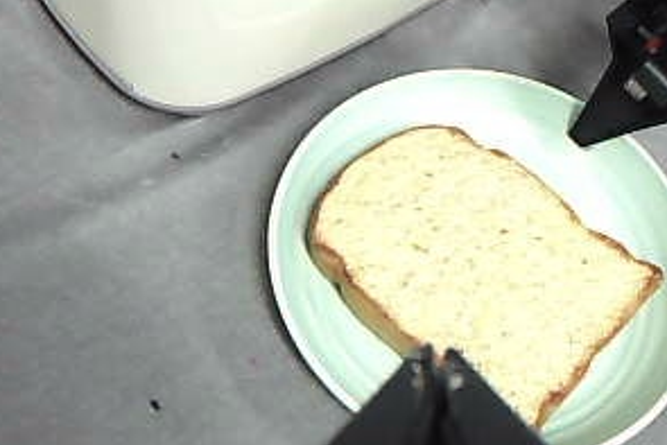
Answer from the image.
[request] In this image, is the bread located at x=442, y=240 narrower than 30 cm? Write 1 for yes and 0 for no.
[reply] 1
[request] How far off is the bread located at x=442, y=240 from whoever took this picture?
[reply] about 46 cm
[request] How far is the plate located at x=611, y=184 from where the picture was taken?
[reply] about 51 cm
